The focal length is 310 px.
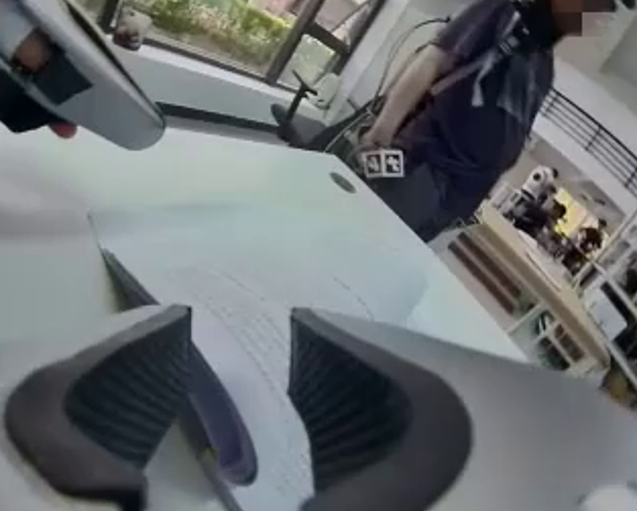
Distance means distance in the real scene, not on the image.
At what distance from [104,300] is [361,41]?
12.004 ft

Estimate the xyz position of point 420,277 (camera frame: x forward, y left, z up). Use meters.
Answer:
(0.465, -0.147, -0.035)

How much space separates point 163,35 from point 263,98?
1.057 m

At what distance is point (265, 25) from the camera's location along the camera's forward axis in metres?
2.102

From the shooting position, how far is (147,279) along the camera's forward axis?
0.602 ft

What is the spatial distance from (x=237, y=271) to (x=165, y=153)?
0.499 feet

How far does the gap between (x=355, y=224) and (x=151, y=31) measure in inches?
84.75

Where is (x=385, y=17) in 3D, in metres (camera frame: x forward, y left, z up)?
(2.673, -0.863, 2.435)

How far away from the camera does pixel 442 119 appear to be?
2.417 feet

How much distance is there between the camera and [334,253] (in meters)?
0.359

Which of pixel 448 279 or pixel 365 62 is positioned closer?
pixel 448 279

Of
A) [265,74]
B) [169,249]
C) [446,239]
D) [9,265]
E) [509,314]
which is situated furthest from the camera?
[509,314]

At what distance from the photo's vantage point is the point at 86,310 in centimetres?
14.5

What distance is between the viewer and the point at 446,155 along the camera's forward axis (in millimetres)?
776

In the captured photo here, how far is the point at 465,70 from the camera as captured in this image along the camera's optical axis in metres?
0.668

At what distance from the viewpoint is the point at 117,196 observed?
20.5 cm

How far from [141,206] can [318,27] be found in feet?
10.097

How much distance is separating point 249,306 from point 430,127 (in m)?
0.736

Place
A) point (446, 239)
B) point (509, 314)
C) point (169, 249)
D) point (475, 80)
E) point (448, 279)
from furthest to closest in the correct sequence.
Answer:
point (509, 314) → point (446, 239) → point (475, 80) → point (448, 279) → point (169, 249)

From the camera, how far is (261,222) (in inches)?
12.19

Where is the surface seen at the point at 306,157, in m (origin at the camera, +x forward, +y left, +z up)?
(0.523, 0.018, 0.169)

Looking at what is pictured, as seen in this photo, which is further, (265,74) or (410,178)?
(265,74)

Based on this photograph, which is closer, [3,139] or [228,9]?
[3,139]
